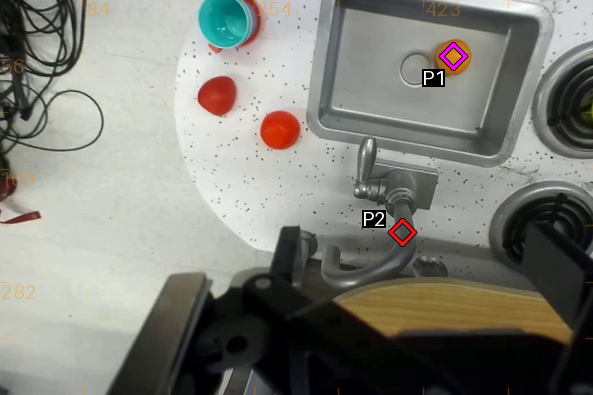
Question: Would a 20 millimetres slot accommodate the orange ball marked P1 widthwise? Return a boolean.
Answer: false

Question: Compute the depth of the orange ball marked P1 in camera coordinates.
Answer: Seen from the camera, the orange ball marked P1 lies at a depth of 493 millimetres.

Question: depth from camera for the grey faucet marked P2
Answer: The camera is separated from the grey faucet marked P2 by 404 millimetres.

